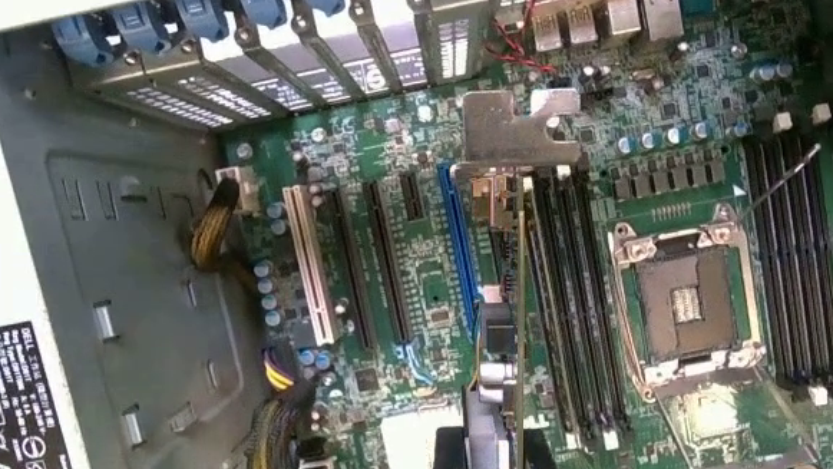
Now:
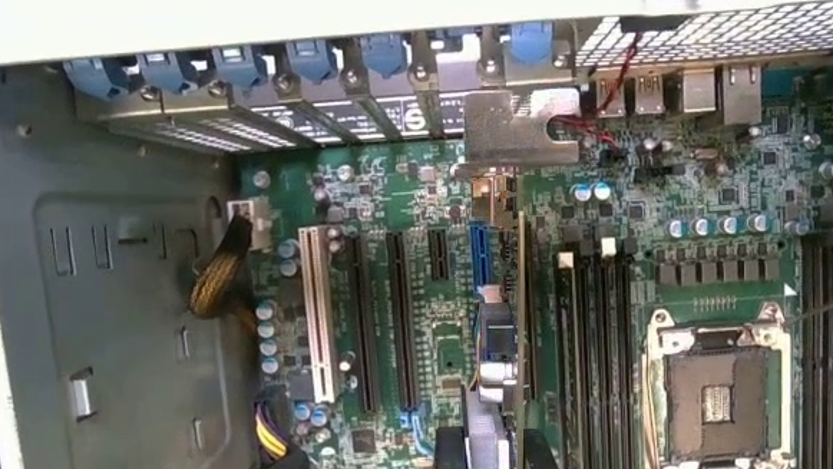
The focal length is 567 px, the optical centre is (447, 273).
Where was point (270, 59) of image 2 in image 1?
[230, 15]
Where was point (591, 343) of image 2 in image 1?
[562, 262]
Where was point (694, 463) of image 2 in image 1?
[673, 362]
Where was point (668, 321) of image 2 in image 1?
[630, 233]
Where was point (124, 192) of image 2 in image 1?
[121, 156]
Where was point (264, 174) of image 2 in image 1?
[246, 146]
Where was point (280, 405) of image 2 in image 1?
[285, 350]
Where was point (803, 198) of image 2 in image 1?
[739, 104]
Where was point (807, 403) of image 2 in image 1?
[770, 293]
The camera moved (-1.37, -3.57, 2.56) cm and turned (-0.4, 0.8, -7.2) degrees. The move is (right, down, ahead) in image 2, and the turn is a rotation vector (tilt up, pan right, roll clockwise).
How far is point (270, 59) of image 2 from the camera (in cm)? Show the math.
Match in image 1: (230, 15)
Lens distortion: small
With the camera's turn undone = (230, 15) rotated by (0.4, -0.8, 7.2) degrees = (255, -17)
Shift in y = -17 - 59 = -76 px
Pixels from centre = -17 - 273 = -290 px
Depth = (focal length * move down - pixels from centre * move ahead) / shift = (567 * (-3.57) - (-290) * 2.56) / (-76) = (-2024.19 - (-742.4)) / (-76) = -1281.79 / (-76) = 16.9 cm
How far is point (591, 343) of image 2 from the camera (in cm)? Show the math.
Match in image 1: (562, 262)
Lens distortion: small
With the camera's turn undone = (562, 262) rotated by (0.4, -0.8, 7.2) degrees = (555, 272)
Shift in y = 272 - 343 = -71 px
Pixels from centre = 272 - 273 = -1 px
Depth = (focal length * move down - pixels from centre * move ahead) / shift = (567 * (-3.57) - (-1) * 2.56) / (-71) = (-2024.19 - (-2.56)) / (-71) = -2021.63 / (-71) = 28.5 cm
